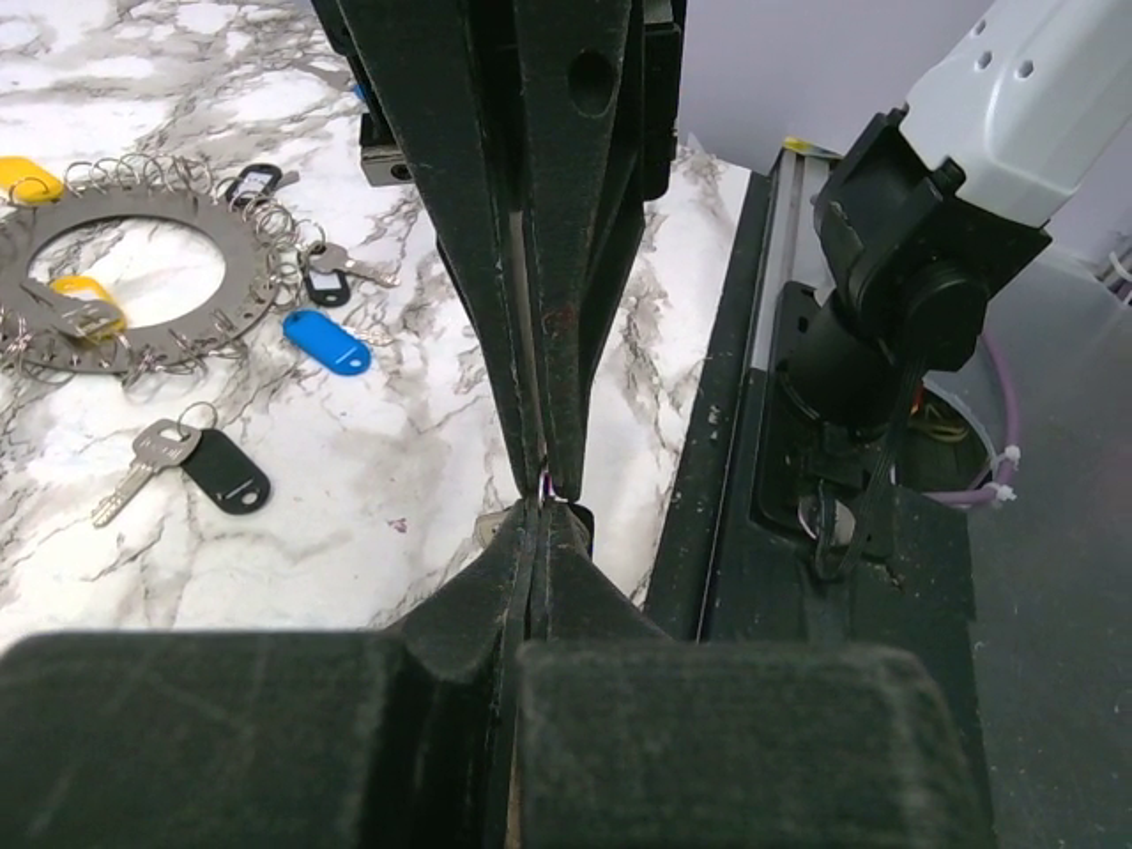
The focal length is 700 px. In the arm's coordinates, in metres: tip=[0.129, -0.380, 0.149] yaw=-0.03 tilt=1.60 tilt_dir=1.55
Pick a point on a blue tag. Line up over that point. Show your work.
Blue tag: at (308, 328)
Where the gripper would land: (541, 520)
Offset right in the image ~ -0.100 m
Offset up in the image ~ 0.180 m
Image right, in the arm's axes = (cos(yaw), sin(yaw)) = (cos(-0.03), sin(-0.03)) = (1.000, -0.030)
Image up, in the arm's axes = (-sin(yaw), cos(yaw)) = (0.030, 1.000)
Move = offset right * image right + offset up * image up = -0.100 * (1.000, -0.030) + 0.180 * (0.030, 1.000) = (-0.095, 0.183) m
New position = tip + move = (0.129, -0.380) + (-0.095, 0.183) = (0.034, -0.197) m
Length of the move = sqrt((-0.095)**2 + 0.183**2) = 0.206 m
Already lined up (within 0.02 m)? 0.206 >= 0.02, so no
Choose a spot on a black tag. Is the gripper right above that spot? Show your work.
Black tag: at (218, 467)
Where the gripper would land: (541, 520)
Offset right in the image ~ -0.116 m
Offset up in the image ~ 0.093 m
Image right, in the arm's axes = (cos(yaw), sin(yaw)) = (cos(-0.03), sin(-0.03)) = (1.000, -0.030)
Image up, in the arm's axes = (-sin(yaw), cos(yaw)) = (0.030, 1.000)
Move = offset right * image right + offset up * image up = -0.116 * (1.000, -0.030) + 0.093 * (0.030, 1.000) = (-0.113, 0.096) m
New position = tip + move = (0.129, -0.380) + (-0.113, 0.096) = (0.016, -0.284) m
Length of the move = sqrt((-0.113)**2 + 0.096**2) = 0.148 m
Lined up (within 0.02 m)? 0.148 >= 0.02, so no
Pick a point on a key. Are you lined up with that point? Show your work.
Key: at (160, 451)
Where the gripper would land: (541, 520)
Offset right in the image ~ -0.140 m
Offset up in the image ~ 0.098 m
Image right, in the arm's axes = (cos(yaw), sin(yaw)) = (cos(-0.03), sin(-0.03)) = (1.000, -0.030)
Image up, in the arm's axes = (-sin(yaw), cos(yaw)) = (0.030, 1.000)
Move = offset right * image right + offset up * image up = -0.140 * (1.000, -0.030) + 0.098 * (0.030, 1.000) = (-0.137, 0.102) m
New position = tip + move = (0.129, -0.380) + (-0.137, 0.102) = (-0.008, -0.278) m
Length of the move = sqrt((-0.137)**2 + 0.102**2) = 0.171 m
Lined up (within 0.02 m)? 0.171 >= 0.02, so no
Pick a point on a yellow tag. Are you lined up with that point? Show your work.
Yellow tag: at (45, 186)
Where the gripper would land: (541, 520)
Offset right in the image ~ -0.254 m
Offset up in the image ~ 0.253 m
Image right, in the arm's axes = (cos(yaw), sin(yaw)) = (cos(-0.03), sin(-0.03)) = (1.000, -0.030)
Image up, in the arm's axes = (-sin(yaw), cos(yaw)) = (0.030, 1.000)
Move = offset right * image right + offset up * image up = -0.254 * (1.000, -0.030) + 0.253 * (0.030, 1.000) = (-0.246, 0.261) m
New position = tip + move = (0.129, -0.380) + (-0.246, 0.261) = (-0.117, -0.119) m
Length of the move = sqrt((-0.246)**2 + 0.261**2) = 0.359 m
Lined up (within 0.02 m)? 0.359 >= 0.02, so no
